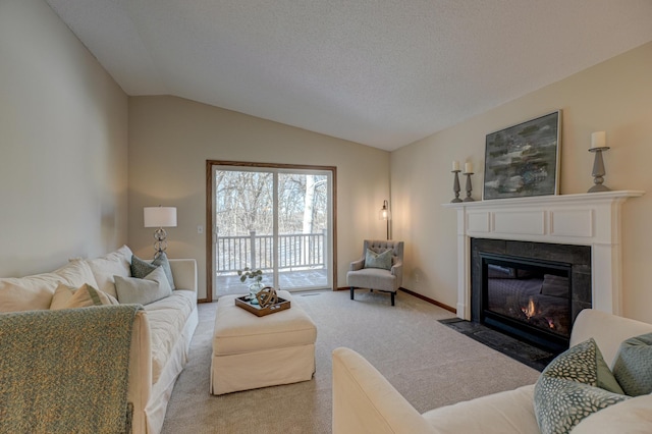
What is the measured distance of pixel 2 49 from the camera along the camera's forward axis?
190 centimetres

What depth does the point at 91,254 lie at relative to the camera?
306 cm

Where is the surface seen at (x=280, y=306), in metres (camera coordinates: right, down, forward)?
(-0.37, 0.73, 2.39)

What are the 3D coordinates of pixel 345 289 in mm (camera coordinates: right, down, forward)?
(341, 1251, 5008)

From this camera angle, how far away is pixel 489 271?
3.35 metres

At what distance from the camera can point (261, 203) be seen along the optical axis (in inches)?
187

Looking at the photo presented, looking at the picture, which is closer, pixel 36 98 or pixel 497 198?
pixel 36 98

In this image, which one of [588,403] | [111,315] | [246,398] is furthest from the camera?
[246,398]

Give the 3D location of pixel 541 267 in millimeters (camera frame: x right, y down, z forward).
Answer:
(2053, 481, 2779)

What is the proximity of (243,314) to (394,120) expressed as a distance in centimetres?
305

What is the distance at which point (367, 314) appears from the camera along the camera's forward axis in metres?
3.74

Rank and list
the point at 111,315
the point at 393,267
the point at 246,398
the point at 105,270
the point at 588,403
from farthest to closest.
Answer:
the point at 393,267 → the point at 105,270 → the point at 246,398 → the point at 111,315 → the point at 588,403

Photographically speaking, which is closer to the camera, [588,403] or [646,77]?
[588,403]

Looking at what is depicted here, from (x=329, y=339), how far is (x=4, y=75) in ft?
10.7

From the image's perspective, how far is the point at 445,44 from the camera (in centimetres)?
230

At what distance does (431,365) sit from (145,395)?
2073 mm

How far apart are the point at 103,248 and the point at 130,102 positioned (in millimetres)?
2123

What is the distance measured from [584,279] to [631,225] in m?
0.53

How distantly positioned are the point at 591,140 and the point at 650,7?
0.88 m

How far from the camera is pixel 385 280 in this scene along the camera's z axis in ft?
13.4

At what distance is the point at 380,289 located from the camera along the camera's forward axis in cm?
416

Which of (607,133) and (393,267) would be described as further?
(393,267)

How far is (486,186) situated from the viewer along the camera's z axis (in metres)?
3.30
